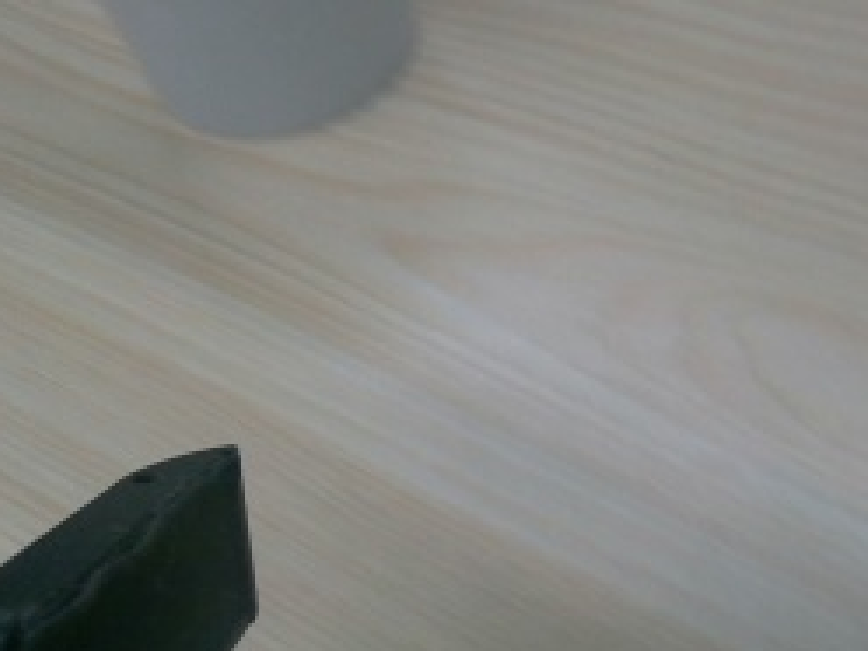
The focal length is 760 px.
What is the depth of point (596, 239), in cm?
19.1
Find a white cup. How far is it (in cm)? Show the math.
Position in the image: (260, 64)
Opposite edges: (145, 68), (397, 68)
Size in pixels = 397 - 145 = 252 px
Physical size: about 6.8 cm
Depth = focal length * physical size / size in pixels = 760 * 6.8 / 252 = 20.5 cm
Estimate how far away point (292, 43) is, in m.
0.196
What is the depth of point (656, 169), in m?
0.201
